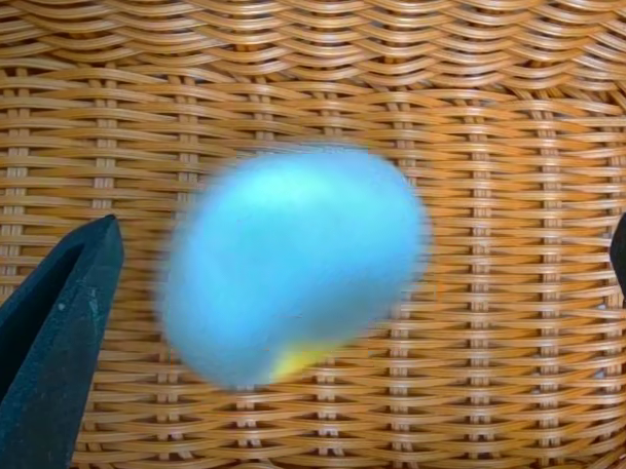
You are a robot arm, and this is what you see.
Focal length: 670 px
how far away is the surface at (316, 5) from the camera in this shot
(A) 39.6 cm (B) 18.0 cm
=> B
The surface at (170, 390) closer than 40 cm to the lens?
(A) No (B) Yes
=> B
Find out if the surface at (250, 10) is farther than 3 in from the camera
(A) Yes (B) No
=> A
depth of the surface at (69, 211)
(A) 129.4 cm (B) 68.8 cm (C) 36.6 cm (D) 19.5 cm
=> D
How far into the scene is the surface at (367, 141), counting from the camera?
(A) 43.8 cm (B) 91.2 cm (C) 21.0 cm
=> C
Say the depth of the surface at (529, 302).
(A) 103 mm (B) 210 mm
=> B
